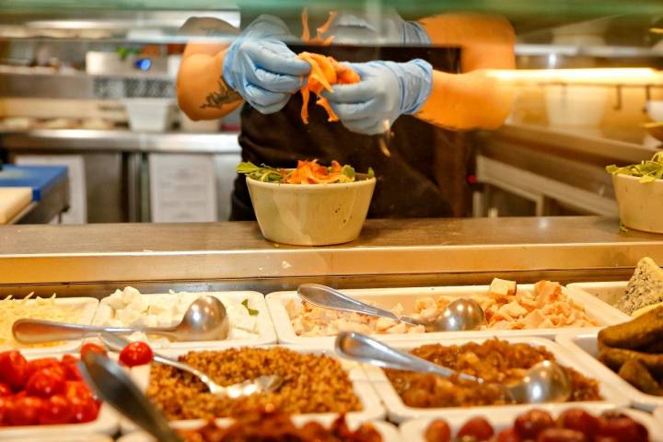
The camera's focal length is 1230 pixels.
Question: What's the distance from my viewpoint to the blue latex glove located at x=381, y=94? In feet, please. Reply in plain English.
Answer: I'd say 4.8 ft.

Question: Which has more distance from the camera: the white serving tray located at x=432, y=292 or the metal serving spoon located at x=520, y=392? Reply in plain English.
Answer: The farther one is the white serving tray.

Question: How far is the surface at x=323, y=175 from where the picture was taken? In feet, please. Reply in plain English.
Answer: About 4.5 ft from the camera.

